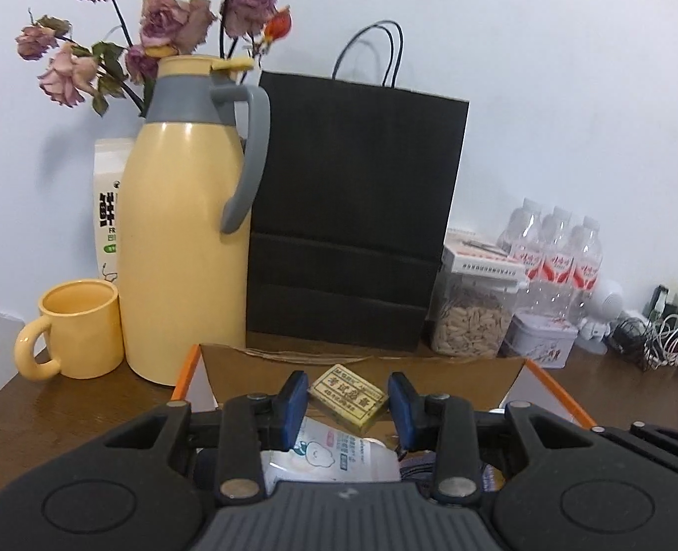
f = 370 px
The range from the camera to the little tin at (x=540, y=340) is 18 inches.
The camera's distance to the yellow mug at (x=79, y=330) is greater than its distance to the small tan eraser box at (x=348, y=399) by 6 inches.
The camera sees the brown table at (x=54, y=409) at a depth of 10 inches.
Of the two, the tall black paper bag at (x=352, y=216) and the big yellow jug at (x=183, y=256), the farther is the tall black paper bag.
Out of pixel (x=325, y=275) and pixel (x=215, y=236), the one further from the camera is pixel (x=325, y=275).
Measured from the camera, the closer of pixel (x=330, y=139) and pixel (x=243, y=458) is pixel (x=243, y=458).
